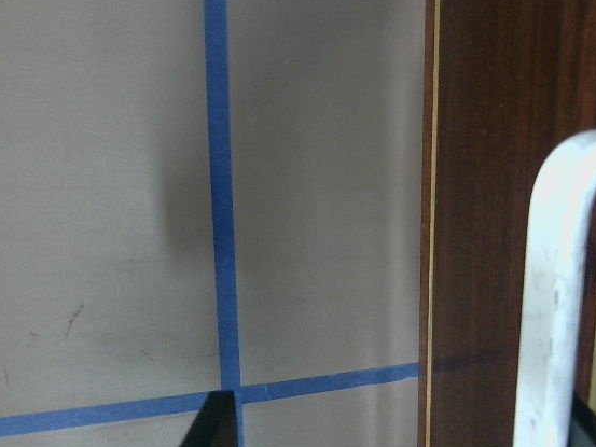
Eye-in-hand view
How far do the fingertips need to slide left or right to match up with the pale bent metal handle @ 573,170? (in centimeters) 4.3 right
